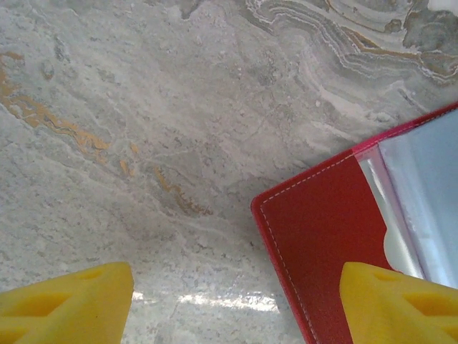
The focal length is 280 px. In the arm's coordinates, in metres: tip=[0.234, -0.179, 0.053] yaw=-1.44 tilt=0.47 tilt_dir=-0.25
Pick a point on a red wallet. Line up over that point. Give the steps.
Red wallet: at (320, 221)
Going straight down, the gripper lands at: (220, 246)
Gap right in the image ≈ 0.048 m
Gap up in the image ≈ 0.010 m
Image right, in the arm's axes = (cos(yaw), sin(yaw)) = (cos(-1.44), sin(-1.44)) = (0.130, -0.991)
Image up, in the arm's axes = (-sin(yaw), cos(yaw)) = (0.991, 0.130)
Move = gap right · image right + gap up · image up = 0.048 · (0.130, -0.991) + 0.010 · (0.991, 0.130) = (0.016, -0.046) m
New position = tip + move = (0.234, -0.179) + (0.016, -0.046) = (0.250, -0.225) m
Length of the move = √(0.016² + (-0.046)²) = 0.049 m
Lined up to begin with (within 0.02 m)? 0.049 ≥ 0.02, so no
